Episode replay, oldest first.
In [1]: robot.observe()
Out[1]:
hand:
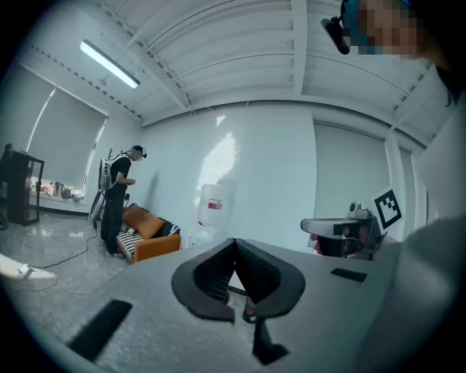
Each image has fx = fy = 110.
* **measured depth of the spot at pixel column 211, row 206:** 1.12 m
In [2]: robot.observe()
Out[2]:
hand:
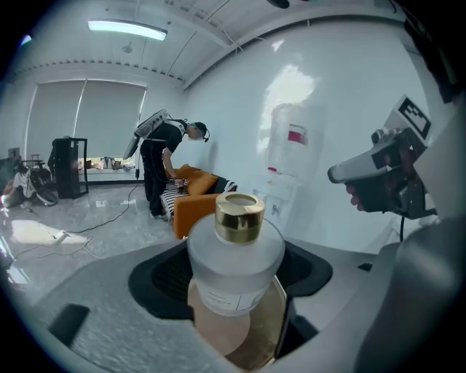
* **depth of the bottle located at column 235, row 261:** 0.07 m
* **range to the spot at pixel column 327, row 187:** 0.65 m
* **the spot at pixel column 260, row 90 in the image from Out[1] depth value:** 1.33 m
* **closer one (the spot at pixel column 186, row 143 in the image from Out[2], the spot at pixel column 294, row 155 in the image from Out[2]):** the spot at pixel column 294, row 155 in the image from Out[2]
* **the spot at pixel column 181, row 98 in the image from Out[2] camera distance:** 2.36 m
